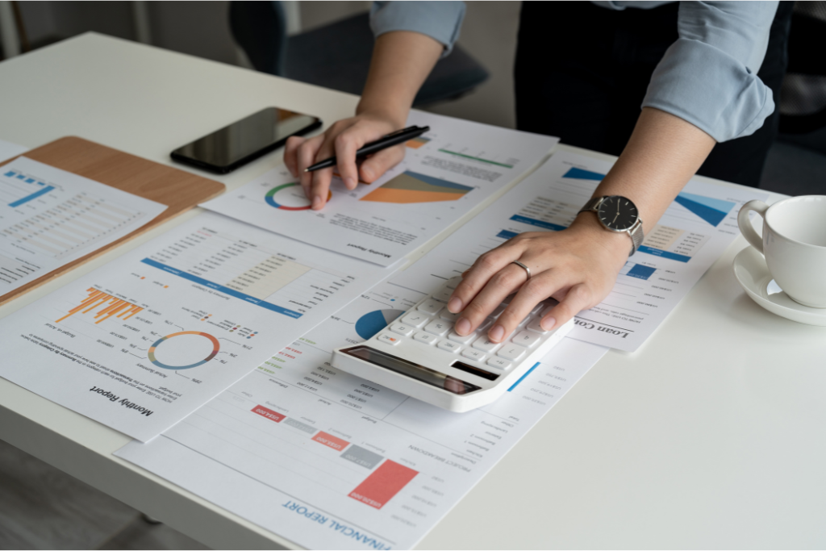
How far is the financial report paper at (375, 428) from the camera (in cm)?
52.5
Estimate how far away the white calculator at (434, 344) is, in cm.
58.8
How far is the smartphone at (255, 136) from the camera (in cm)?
100.4
